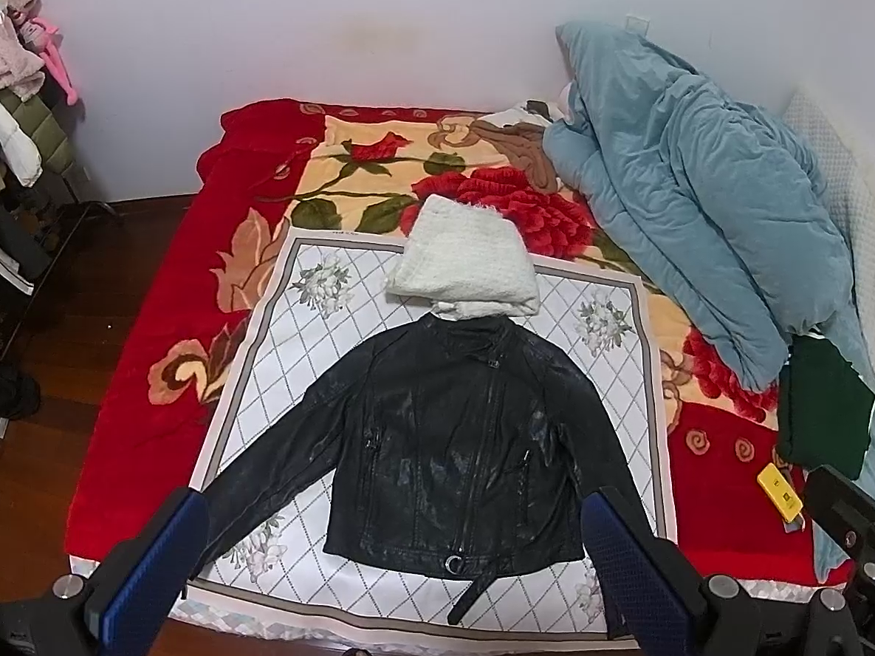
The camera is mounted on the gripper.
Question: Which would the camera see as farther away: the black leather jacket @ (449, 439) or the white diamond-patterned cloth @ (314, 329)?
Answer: the white diamond-patterned cloth

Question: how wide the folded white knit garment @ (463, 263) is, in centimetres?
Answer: 29.2 centimetres

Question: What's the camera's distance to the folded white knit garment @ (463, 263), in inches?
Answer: 35.5 inches

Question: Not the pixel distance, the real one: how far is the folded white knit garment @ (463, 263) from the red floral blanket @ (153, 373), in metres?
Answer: 0.685 metres

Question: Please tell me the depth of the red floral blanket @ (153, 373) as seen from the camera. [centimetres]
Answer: 85.2 centimetres

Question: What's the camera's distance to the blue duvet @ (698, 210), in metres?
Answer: 0.866 metres

